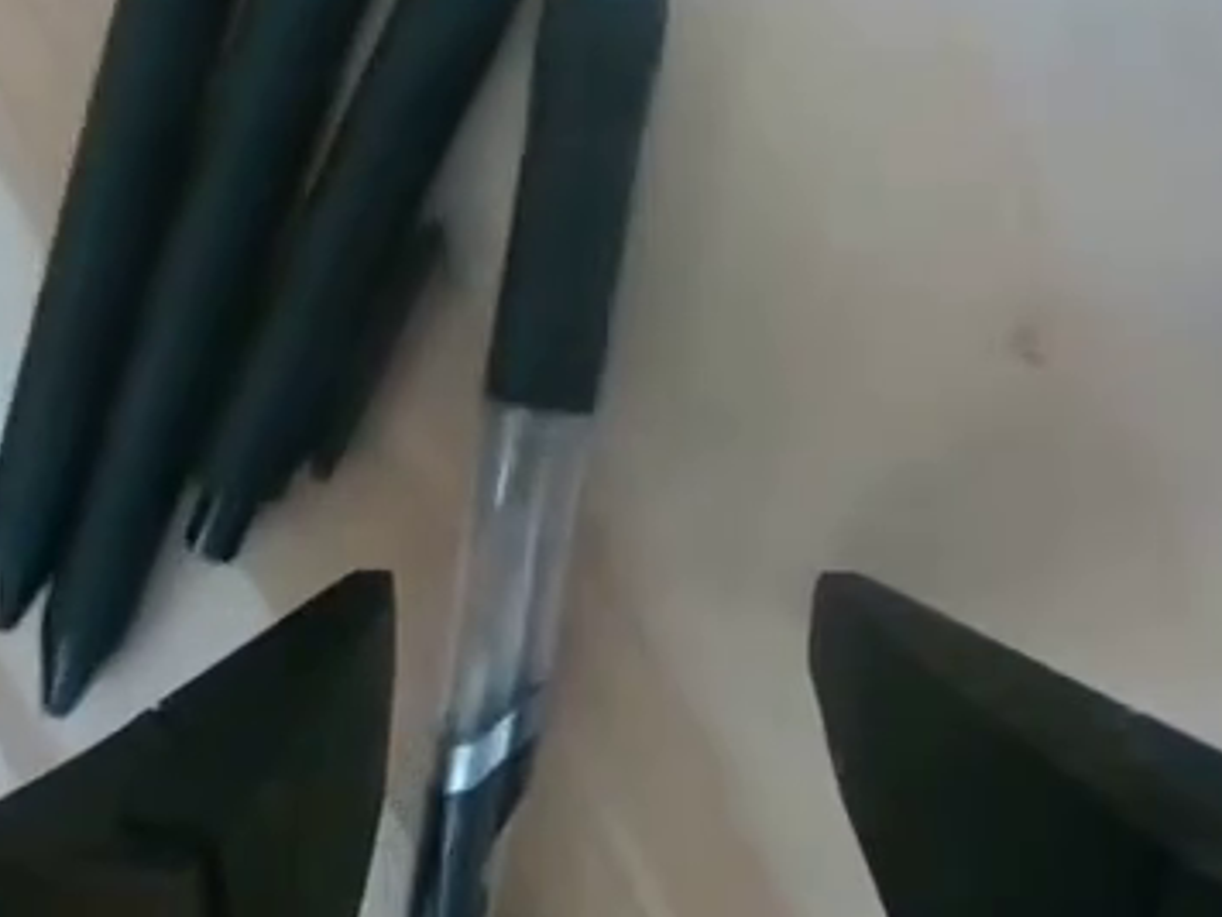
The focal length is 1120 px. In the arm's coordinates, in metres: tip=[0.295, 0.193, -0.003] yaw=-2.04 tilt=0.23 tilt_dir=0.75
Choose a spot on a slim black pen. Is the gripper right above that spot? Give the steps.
Slim black pen: at (602, 39)
Spot straight below the gripper: (621, 571)
Offset right in the image ≈ -0.003 m
Offset up in the image ≈ 0.054 m
Image right, in the arm's axes = (cos(yaw), sin(yaw)) = (cos(-2.04), sin(-2.04)) = (-0.452, -0.892)
Image up, in the arm's axes = (-sin(yaw), cos(yaw)) = (0.892, -0.452)
Move = offset right × image right + offset up × image up = -0.003 × (-0.452, -0.892) + 0.054 × (0.892, -0.452) = (0.050, -0.022) m
Goal = tip + move = (0.295, 0.193) + (0.050, -0.022) = (0.345, 0.171) m
Distance to move = √(0.050² + (-0.022)²) = 0.055 m
Lined up (within 0.02 m)? 0.055 ≥ 0.02, so no
